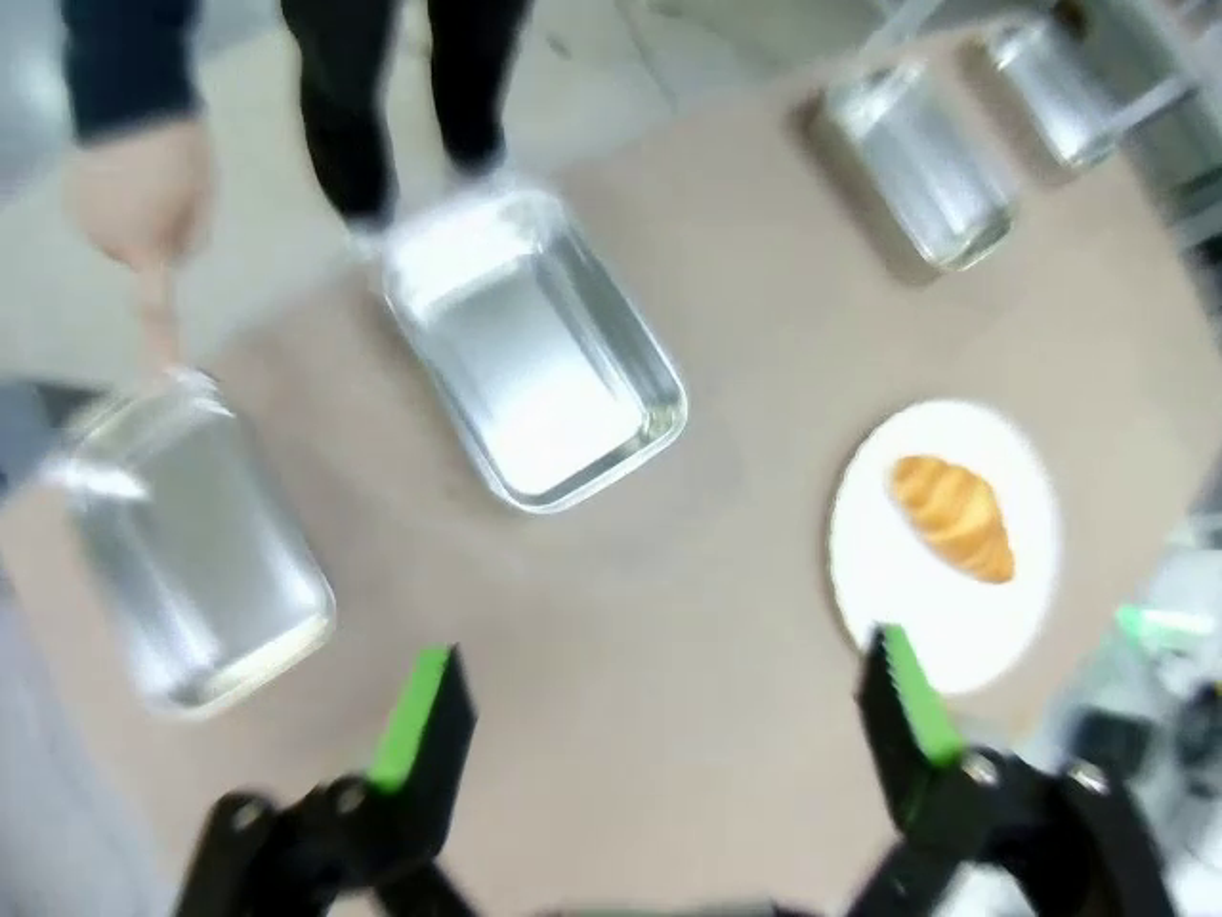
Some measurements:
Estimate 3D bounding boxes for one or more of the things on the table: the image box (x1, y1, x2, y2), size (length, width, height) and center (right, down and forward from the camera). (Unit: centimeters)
- silver metal tray: [52, 373, 334, 714]; [19.2, 13.2, 5.4]; [-25.8, 5.0, 36.8] cm
- silver metal tray: [386, 181, 687, 514]; [19.9, 12.7, 5.1]; [-5.2, -7.0, 42.8] cm
- silver metal tray: [821, 63, 1014, 271]; [18.7, 11.2, 4.0]; [26.9, -25.6, 52.5] cm

